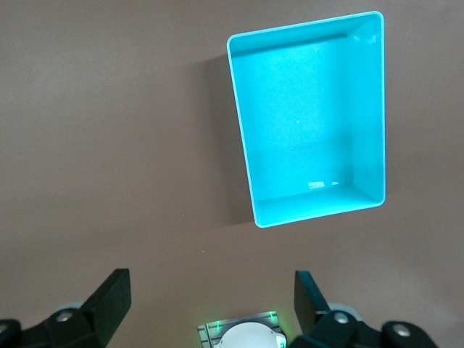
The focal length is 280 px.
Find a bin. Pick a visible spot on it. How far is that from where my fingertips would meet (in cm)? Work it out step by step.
Where the fingertips would meet: at (215, 277), depth ≈ 16.4 cm
Bin: at (311, 116), depth ≈ 55.2 cm
Forward = object depth - fingertip depth = 55.2 - 16.4 = 38.8 cm
Right of the fingertips ≈ 16.4 cm
Down from the fingertips ≈ -17.6 cm
Total distance = sqrt(forward^2 + right^2 + down^2) = sqrt(38.8^2 + 16.4^2 + (-17.6)^2) = 45.7 cm
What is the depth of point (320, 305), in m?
0.114
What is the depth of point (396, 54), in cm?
53.1
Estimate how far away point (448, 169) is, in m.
0.598
